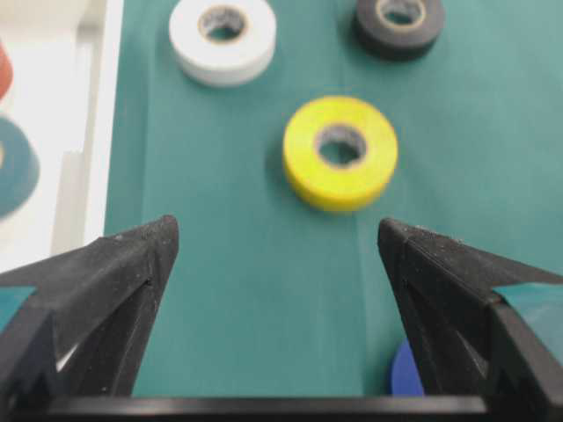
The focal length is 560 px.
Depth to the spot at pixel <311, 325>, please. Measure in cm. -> roughly 33.1 cm
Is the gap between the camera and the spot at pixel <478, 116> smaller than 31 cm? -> no
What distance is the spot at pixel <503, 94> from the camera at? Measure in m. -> roughly 0.408 m
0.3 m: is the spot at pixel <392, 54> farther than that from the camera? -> yes
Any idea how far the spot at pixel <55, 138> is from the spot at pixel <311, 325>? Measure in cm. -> roughly 20.7 cm
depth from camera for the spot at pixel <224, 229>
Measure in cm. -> roughly 35.3 cm
